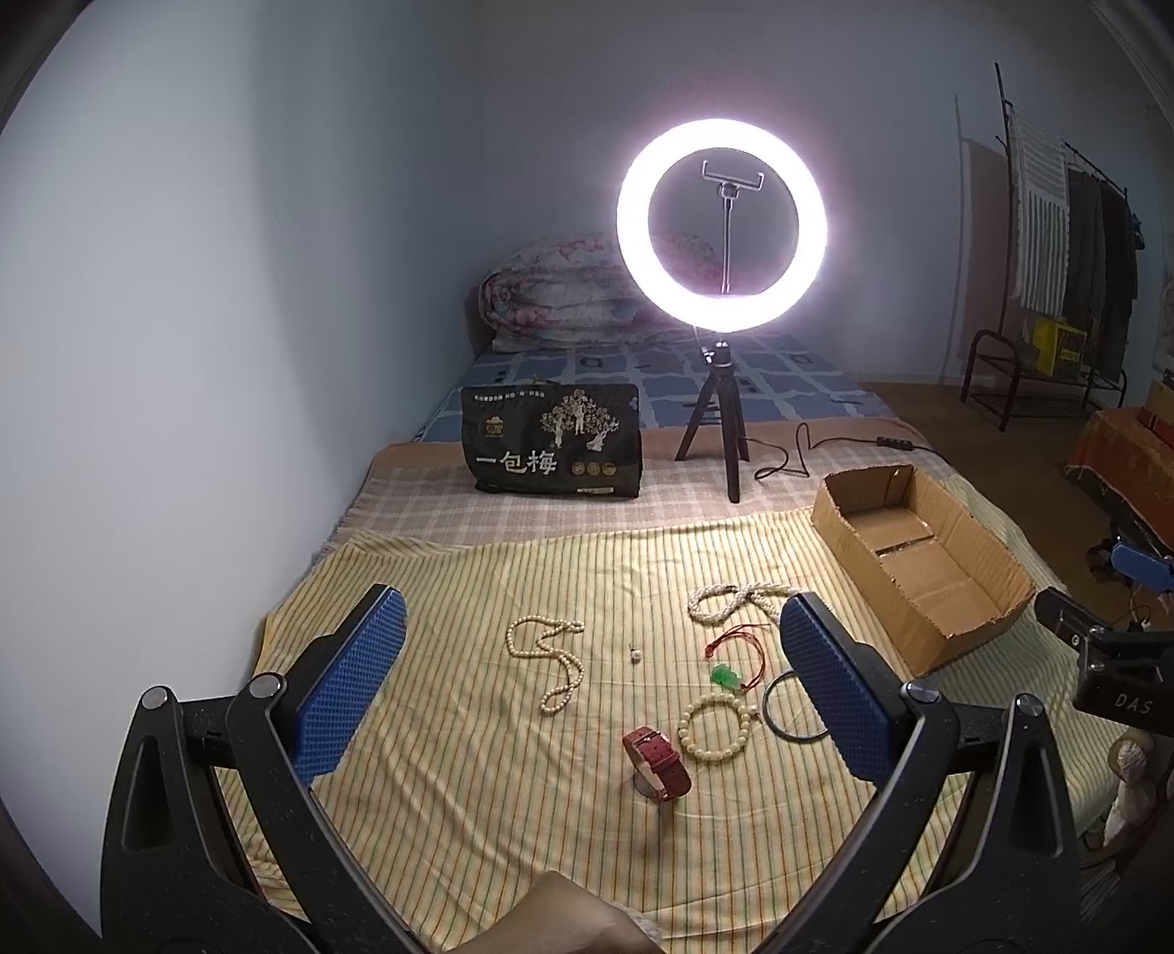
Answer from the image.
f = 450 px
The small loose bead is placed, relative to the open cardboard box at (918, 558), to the left in this shot.
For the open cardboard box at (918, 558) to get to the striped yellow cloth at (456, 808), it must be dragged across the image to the left.
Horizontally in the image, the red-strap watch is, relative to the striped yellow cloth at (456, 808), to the right.
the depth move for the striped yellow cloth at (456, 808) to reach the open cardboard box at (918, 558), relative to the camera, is farther
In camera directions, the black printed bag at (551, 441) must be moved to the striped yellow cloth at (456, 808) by 50 millimetres left, 281 millimetres down and 331 millimetres back.
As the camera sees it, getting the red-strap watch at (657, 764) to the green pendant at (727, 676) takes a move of 73 millimetres right, 12 millimetres up and 100 millimetres forward.
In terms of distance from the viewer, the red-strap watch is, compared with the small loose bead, closer.
